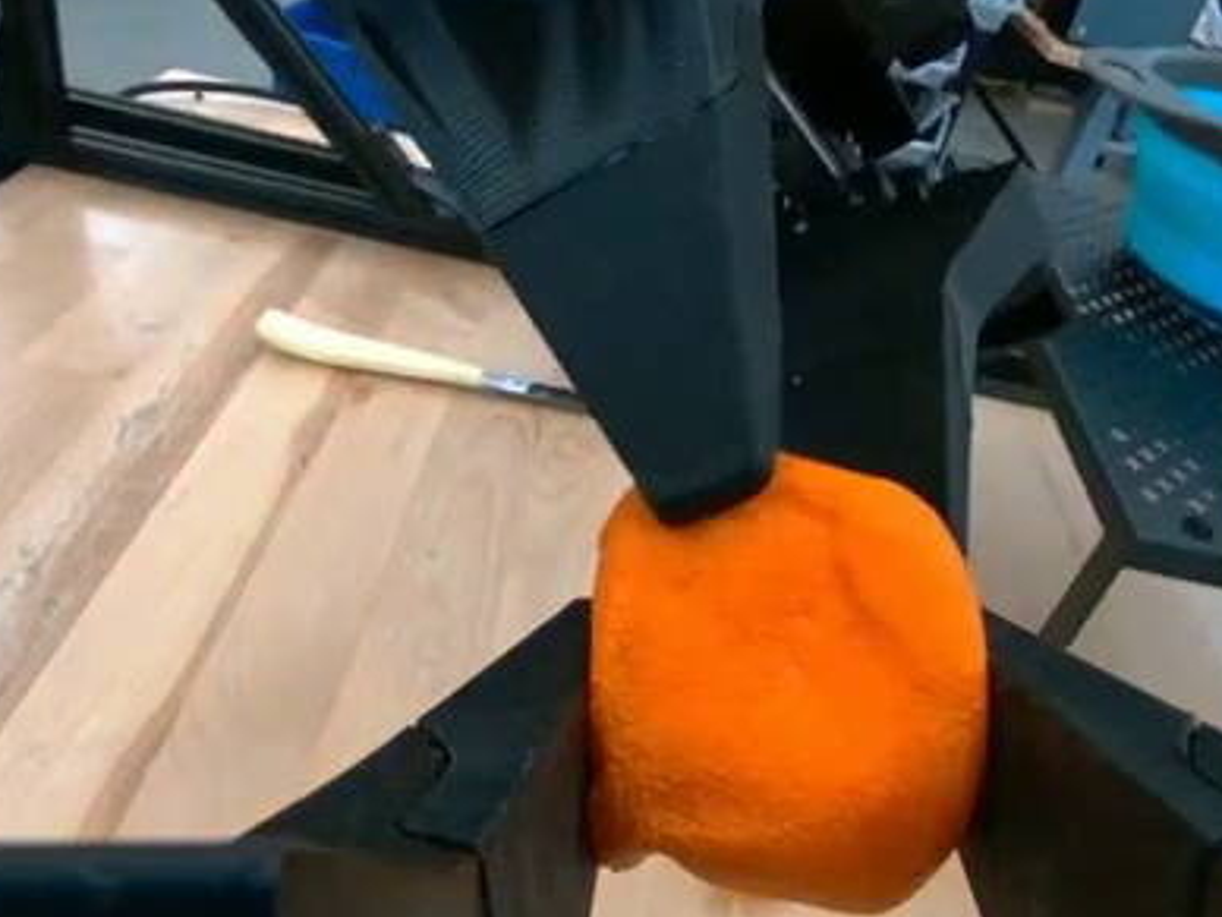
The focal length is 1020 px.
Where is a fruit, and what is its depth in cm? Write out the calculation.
Pixel: (788, 650)
Edges: (776, 897), (803, 460)
Span in the image = √((803 - 776)² + (897 - 460)²) = 438 px
Real span ≈ 3.7 cm
Distance from the camera = focal length × real span / span in the image = 1020 × 3.7 / 438 = 8.6 cm
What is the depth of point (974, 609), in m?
0.087
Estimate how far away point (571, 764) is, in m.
0.079
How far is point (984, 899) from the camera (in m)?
0.089
